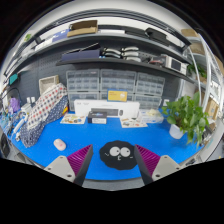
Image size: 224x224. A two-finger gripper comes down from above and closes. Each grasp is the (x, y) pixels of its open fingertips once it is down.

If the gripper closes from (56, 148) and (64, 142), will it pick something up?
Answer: Yes

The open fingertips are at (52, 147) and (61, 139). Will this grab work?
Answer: Yes

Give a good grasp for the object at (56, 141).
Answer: [[55, 148], [64, 142]]

